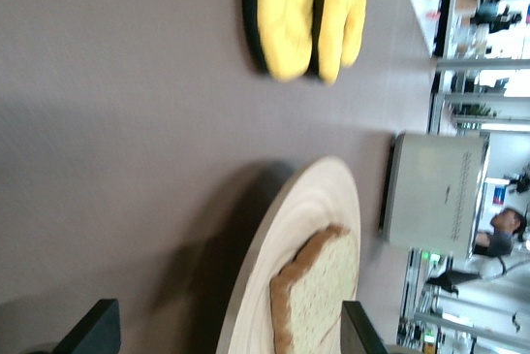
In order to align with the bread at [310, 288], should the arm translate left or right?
Pretty sure it's right.
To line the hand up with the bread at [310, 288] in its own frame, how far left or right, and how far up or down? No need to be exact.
You'd move 2 inches right and 2 inches down.
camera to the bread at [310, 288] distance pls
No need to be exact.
13 inches.
